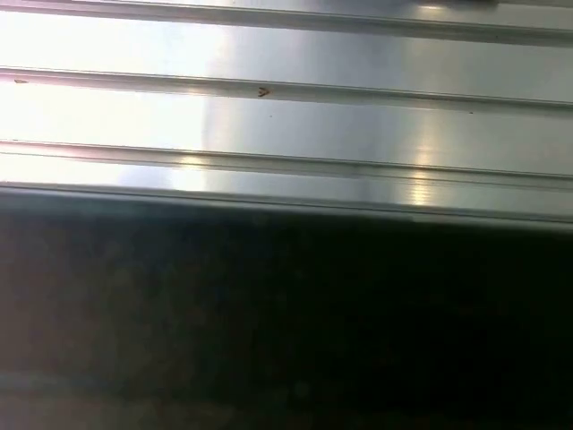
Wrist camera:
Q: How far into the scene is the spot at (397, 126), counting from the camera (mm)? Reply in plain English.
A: Roughly 192 mm.
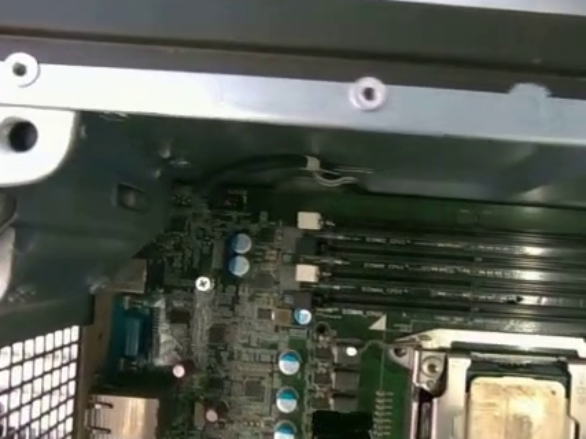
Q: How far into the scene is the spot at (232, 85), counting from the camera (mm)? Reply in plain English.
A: Roughly 78 mm.
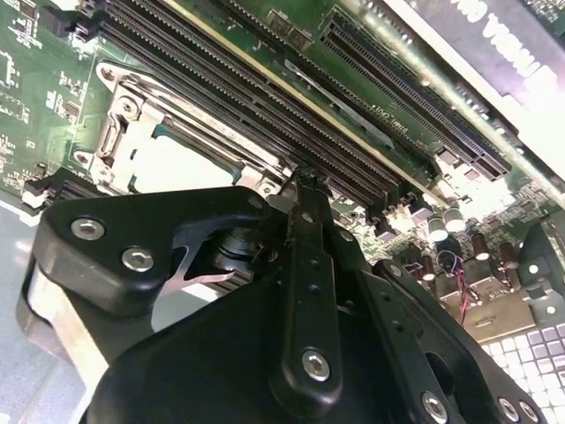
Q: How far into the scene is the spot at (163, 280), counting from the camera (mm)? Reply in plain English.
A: Roughly 70 mm.
